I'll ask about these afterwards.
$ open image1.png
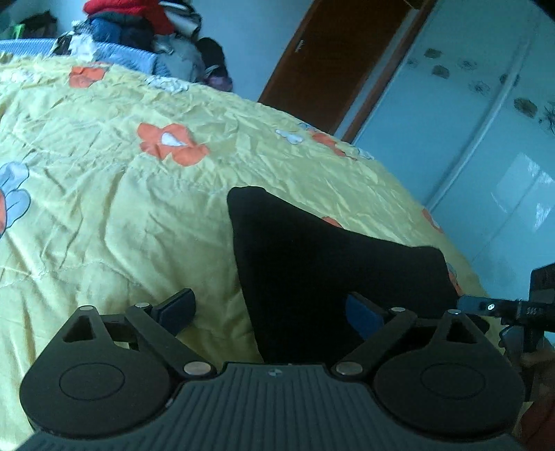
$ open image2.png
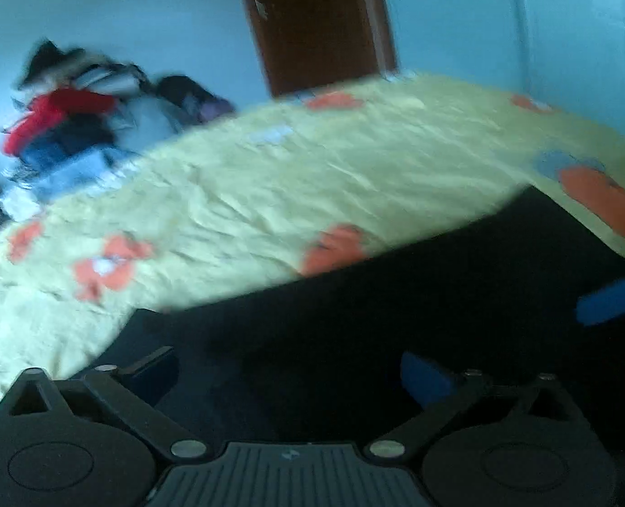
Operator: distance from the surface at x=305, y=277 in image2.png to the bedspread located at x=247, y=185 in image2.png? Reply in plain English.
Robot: The surface at x=305, y=277 in image2.png and the bedspread located at x=247, y=185 in image2.png sit about 168 mm from each other.
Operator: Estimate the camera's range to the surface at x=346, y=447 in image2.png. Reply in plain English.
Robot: The surface at x=346, y=447 in image2.png sits 60 mm from the camera.
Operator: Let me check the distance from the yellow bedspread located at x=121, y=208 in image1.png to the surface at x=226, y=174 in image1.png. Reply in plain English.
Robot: The estimated distance from the surface at x=226, y=174 in image1.png to the yellow bedspread located at x=121, y=208 in image1.png is 129 mm.
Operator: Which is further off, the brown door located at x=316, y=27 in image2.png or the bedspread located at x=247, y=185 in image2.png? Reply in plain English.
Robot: Depth comparison of the brown door located at x=316, y=27 in image2.png and the bedspread located at x=247, y=185 in image2.png: the farther is the brown door.
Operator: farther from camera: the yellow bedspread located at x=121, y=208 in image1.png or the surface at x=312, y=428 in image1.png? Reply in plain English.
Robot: Of the yellow bedspread located at x=121, y=208 in image1.png and the surface at x=312, y=428 in image1.png, the one farther from the camera is the yellow bedspread located at x=121, y=208 in image1.png.
